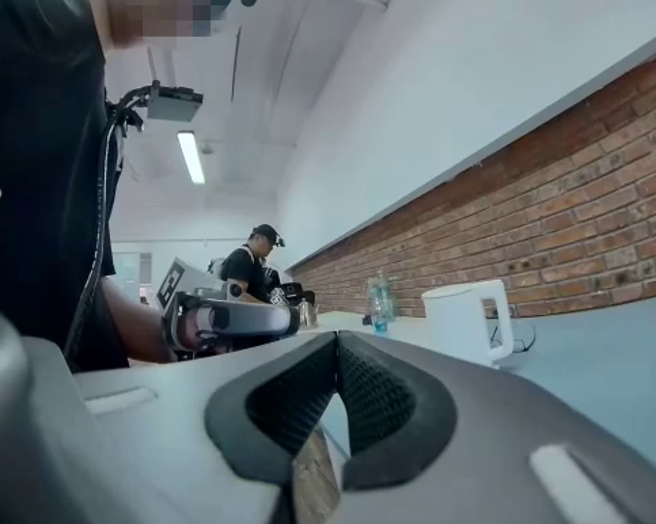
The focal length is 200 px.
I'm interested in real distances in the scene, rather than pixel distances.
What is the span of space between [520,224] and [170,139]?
377.3 cm

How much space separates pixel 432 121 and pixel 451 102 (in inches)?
4.85

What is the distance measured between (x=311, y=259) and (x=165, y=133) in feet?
9.020

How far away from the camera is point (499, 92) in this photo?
0.435 meters

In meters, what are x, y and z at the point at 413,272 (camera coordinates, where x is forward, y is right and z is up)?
(1.152, 0.500, -0.068)

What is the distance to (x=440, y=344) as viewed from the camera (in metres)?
0.431

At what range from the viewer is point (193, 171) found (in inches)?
98.05

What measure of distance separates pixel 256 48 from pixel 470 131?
198.7cm

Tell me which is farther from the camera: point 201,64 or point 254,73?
point 254,73

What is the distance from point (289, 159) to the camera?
3.056 meters

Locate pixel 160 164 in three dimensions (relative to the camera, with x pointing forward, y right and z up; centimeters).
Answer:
(272.7, -288.9, 154.3)

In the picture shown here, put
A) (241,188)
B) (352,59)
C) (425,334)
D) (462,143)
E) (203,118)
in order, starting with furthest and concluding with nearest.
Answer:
(241,188) > (203,118) > (352,59) > (425,334) > (462,143)

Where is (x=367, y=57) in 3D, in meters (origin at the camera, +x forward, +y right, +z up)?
(1.025, 0.268, 1.452)

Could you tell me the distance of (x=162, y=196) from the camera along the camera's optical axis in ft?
10.601

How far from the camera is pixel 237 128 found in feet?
7.335

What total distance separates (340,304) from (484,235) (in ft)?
5.053

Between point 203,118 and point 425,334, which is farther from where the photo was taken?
point 203,118

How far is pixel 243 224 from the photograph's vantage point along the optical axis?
12.603 ft

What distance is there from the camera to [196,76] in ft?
3.573

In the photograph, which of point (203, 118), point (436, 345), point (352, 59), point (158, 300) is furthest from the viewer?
point (203, 118)

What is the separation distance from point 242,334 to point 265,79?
245.7 centimetres

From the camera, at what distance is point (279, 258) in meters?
3.949

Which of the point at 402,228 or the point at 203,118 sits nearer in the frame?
the point at 402,228
